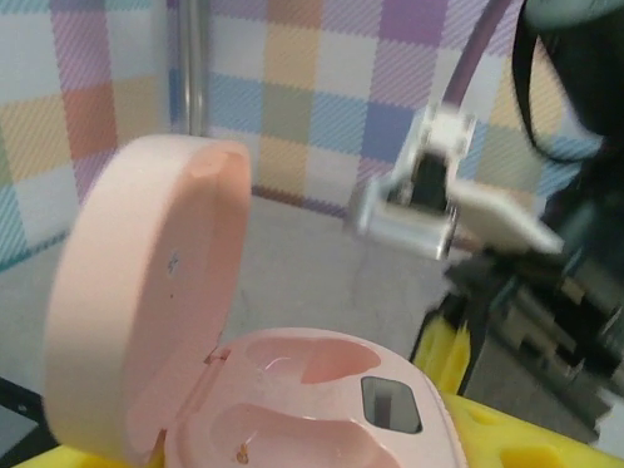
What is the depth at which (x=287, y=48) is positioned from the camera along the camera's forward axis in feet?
2.48

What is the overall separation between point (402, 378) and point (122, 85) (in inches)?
27.95

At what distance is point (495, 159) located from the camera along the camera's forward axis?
709mm

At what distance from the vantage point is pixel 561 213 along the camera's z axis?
0.21 metres

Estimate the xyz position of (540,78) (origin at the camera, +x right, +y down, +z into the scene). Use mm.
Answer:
(302, -205, 647)

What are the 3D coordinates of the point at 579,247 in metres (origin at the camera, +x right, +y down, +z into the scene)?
(0.105, 0.005, 0.192)

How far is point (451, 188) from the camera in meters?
0.18

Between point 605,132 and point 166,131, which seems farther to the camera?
point 166,131

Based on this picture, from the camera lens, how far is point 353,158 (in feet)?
2.58

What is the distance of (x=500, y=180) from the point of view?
28.24 inches

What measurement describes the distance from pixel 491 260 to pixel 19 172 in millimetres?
546

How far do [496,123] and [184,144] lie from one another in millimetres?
700

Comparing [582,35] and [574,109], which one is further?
[574,109]

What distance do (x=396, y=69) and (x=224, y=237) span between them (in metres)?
0.68

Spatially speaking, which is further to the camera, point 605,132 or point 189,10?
point 189,10

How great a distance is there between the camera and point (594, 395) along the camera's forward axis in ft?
0.59

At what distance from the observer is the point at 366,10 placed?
693 millimetres

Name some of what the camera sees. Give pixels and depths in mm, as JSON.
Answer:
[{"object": "pink charging case", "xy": [321, 447], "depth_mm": 65}]
